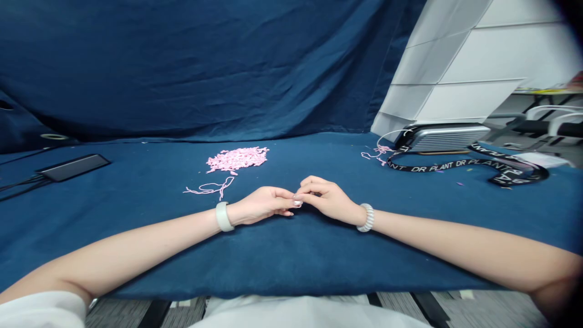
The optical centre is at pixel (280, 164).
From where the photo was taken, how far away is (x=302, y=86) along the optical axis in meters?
0.536

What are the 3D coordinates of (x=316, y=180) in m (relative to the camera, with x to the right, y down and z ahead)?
(0.068, 0.041, 0.270)

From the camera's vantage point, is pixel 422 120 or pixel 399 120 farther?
pixel 399 120

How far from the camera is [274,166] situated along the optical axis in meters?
0.450

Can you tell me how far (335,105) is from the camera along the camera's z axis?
607mm

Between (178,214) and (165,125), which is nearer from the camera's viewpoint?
(178,214)

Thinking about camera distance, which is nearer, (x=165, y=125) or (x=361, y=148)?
(x=361, y=148)

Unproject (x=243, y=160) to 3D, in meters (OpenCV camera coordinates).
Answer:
(-0.119, -0.014, 0.473)

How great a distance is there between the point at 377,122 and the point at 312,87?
0.369 meters

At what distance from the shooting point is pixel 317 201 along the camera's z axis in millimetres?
240

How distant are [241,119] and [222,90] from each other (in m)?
0.156

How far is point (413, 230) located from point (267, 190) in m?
0.233

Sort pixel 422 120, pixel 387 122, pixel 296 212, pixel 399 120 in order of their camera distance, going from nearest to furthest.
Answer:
1. pixel 296 212
2. pixel 422 120
3. pixel 399 120
4. pixel 387 122

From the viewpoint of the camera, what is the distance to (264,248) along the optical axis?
225 millimetres

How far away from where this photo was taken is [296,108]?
586 millimetres

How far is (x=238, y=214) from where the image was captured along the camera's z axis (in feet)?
0.744

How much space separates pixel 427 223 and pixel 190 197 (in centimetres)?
44.7

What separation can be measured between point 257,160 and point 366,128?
1.842 ft

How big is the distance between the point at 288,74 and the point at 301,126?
0.821 ft

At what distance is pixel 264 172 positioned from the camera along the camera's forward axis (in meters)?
0.420

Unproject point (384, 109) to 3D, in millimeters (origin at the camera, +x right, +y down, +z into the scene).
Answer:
(431, -298, 589)

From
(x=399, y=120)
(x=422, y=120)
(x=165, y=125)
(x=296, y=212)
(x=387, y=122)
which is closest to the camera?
(x=296, y=212)

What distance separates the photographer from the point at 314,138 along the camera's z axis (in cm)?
67.9
